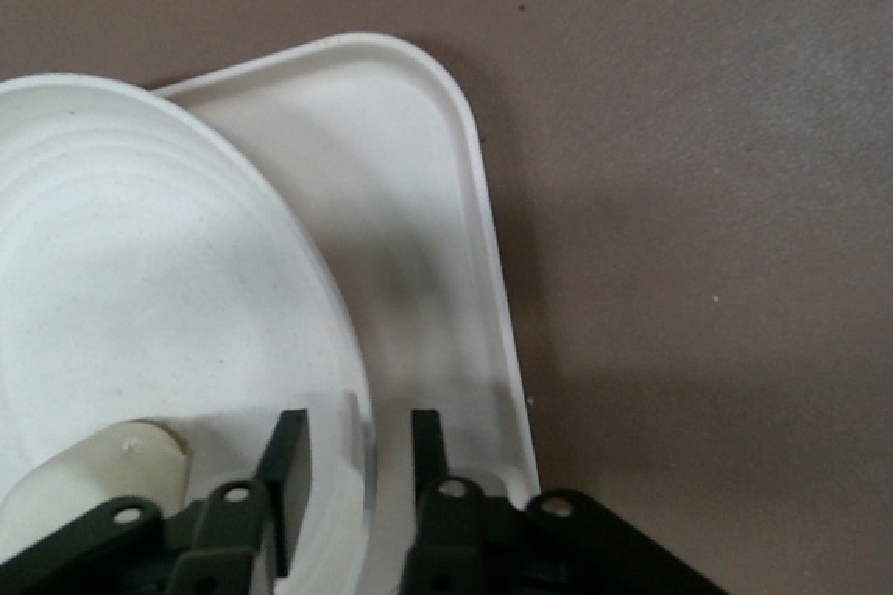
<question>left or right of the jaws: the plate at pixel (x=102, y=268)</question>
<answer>My answer: left.</answer>
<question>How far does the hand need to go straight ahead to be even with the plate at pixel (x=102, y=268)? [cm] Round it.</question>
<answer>About 4 centimetres along the axis.</answer>
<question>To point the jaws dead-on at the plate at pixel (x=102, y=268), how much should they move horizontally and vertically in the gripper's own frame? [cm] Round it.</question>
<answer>Move the gripper 9 centimetres to the left and 4 centimetres up.</answer>
